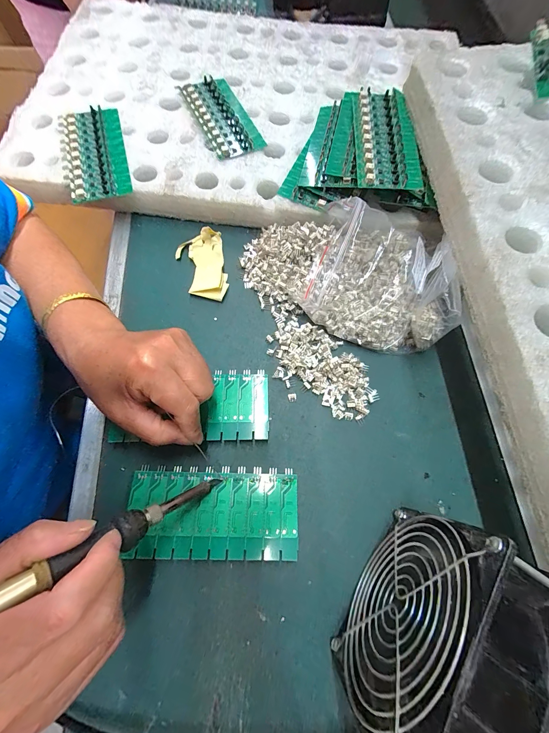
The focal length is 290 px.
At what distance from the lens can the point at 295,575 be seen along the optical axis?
0.231 meters

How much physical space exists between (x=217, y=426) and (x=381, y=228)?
27.0 cm

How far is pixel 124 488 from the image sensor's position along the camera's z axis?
0.245m

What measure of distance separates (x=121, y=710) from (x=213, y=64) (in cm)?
68.1

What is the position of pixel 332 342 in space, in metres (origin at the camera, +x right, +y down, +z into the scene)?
(0.059, -0.025, 0.293)

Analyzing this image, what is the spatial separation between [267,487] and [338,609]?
4.09 inches

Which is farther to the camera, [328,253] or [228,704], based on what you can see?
[328,253]

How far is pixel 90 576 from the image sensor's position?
142 millimetres

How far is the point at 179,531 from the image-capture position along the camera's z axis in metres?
0.228

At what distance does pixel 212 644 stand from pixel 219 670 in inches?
0.64

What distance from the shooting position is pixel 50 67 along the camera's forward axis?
0.379 meters

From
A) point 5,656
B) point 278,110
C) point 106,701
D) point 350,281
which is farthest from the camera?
point 278,110

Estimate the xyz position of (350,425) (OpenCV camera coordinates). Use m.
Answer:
(0.073, 0.056, 0.272)

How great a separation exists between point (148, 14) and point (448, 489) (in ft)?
2.422

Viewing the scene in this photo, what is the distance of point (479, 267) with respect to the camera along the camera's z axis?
22.5 centimetres

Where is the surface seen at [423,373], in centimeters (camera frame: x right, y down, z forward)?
(15.2, 0.7, 29.0)

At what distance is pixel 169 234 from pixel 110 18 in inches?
14.68

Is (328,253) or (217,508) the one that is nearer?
(217,508)

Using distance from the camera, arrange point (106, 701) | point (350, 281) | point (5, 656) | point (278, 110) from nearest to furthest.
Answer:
point (5, 656)
point (106, 701)
point (350, 281)
point (278, 110)

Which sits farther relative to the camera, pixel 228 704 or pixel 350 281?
pixel 350 281

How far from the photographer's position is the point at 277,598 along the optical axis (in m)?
0.225

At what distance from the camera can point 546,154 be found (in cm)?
24.5

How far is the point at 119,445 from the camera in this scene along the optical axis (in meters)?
0.259
